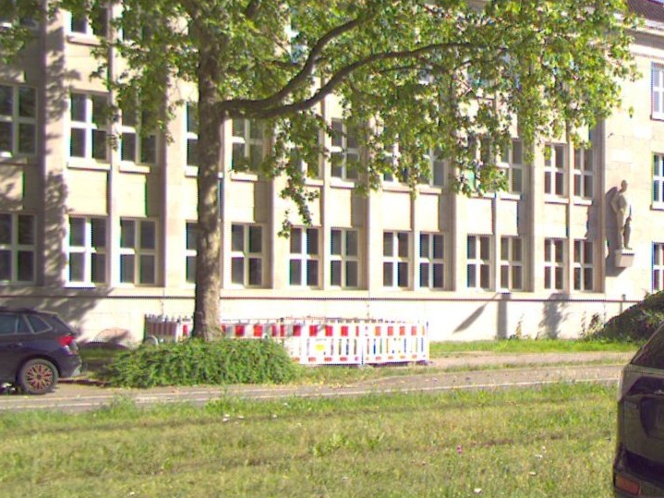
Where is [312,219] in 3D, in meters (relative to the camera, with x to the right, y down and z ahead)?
(-0.52, -0.92, 30.71)

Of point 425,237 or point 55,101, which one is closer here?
point 55,101

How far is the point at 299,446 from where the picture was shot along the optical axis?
313 inches

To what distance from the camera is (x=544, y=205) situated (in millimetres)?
33907

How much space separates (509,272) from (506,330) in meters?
3.71

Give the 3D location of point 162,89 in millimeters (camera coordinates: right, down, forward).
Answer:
(-4515, -4193, 26363)

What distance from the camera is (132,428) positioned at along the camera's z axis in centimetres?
885

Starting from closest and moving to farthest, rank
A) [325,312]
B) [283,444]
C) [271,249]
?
1. [283,444]
2. [325,312]
3. [271,249]

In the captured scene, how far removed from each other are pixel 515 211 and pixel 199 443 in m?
26.6

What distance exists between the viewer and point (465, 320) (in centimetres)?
3202

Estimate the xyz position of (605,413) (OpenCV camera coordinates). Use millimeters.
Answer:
(1070, 616, 3419)

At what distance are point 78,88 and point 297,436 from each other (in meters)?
21.8

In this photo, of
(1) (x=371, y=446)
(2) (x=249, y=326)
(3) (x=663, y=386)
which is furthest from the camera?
(2) (x=249, y=326)

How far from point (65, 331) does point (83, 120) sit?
12.0 m

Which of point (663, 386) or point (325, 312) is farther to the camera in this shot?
point (325, 312)

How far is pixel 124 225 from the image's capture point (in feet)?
113

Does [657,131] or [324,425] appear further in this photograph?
[657,131]

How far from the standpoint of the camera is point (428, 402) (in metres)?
11.2

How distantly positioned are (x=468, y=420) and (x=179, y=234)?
20.8 m

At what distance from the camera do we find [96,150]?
28.5m

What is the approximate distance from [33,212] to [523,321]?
1660cm

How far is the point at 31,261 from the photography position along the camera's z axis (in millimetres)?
27650

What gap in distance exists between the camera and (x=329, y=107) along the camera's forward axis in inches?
1217
